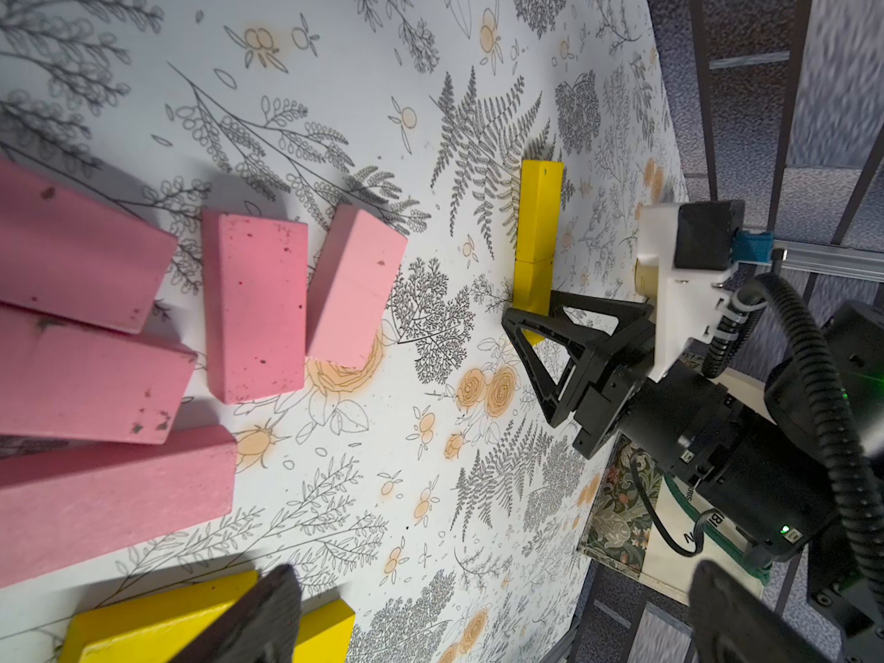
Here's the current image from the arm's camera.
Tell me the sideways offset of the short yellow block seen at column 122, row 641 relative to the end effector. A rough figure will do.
12cm left
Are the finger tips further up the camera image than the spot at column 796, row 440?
no
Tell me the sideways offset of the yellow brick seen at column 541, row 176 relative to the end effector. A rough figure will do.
3cm right
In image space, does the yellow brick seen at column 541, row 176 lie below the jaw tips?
no
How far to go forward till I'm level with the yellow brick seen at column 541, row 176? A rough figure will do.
21cm
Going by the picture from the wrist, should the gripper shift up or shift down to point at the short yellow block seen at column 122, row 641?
down
